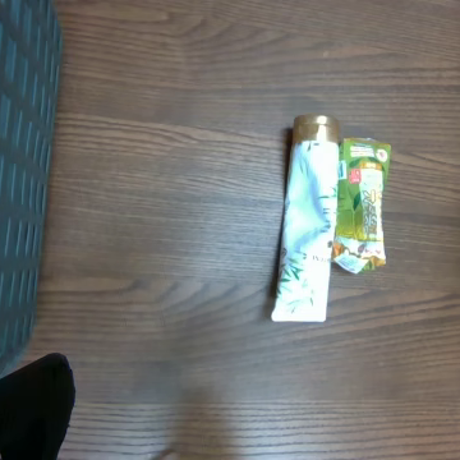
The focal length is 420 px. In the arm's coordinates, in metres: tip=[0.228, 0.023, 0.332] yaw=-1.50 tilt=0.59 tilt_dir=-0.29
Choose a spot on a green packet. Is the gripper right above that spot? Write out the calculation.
Green packet: pixel (363, 152)
Going straight down, the gripper lands at: (207, 291)
Gap right in the image ≈ 0.154 m
Gap up in the image ≈ 0.145 m
Image right, in the arm's axes = (cos(yaw), sin(yaw)) = (cos(-1.50), sin(-1.50)) = (0.071, -0.997)
Image up, in the arm's axes = (-sin(yaw), cos(yaw)) = (0.997, 0.071)
Move = gap right × image right + gap up × image up = 0.154 × (0.071, -0.997) + 0.145 × (0.997, 0.071) = (0.155, -0.143) m
Goal = tip + move = (0.228, 0.023) + (0.155, -0.143) = (0.383, -0.120) m
Distance to move = √(0.155² + (-0.143)²) = 0.211 m
Lined up (within 0.02 m)? 0.211 ≥ 0.02, so no
